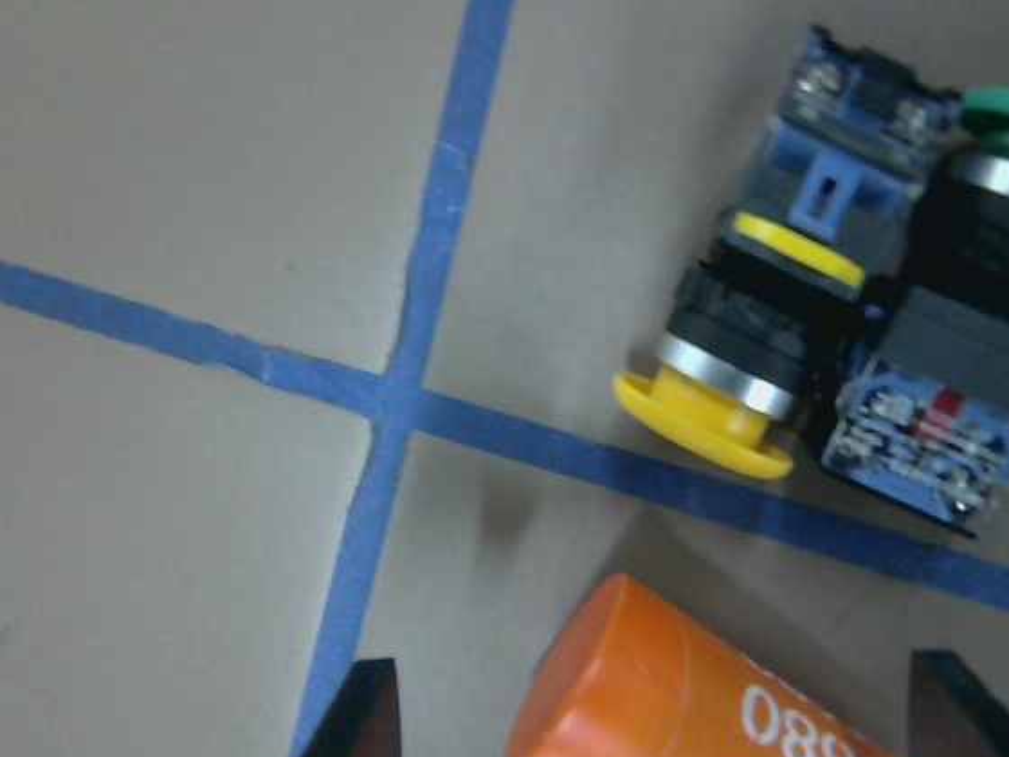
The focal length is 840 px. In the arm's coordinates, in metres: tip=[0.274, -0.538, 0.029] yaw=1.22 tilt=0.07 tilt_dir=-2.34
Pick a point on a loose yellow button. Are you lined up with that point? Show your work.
Loose yellow button: at (739, 355)
Spot straight below the gripper: (646, 674)
Error right in the picture ≈ 0.018 m
Error up in the picture ≈ 0.061 m
Picture right, in the arm's axes = (cos(yaw), sin(yaw)) = (cos(1.22), sin(1.22)) = (0.344, 0.939)
Picture up, in the arm's axes = (-sin(yaw), cos(yaw)) = (-0.939, 0.344)
Move = error right × picture right + error up × picture up = 0.018 × (0.344, 0.939) + 0.061 × (-0.939, 0.344) = (-0.051, 0.038) m
Goal = tip + move = (0.274, -0.538) + (-0.051, 0.038) = (0.223, -0.500) m
Distance to move = √((-0.051)² + 0.038²) = 0.064 m
Lined up (within 0.02 m)? 0.064 ≥ 0.02, so no
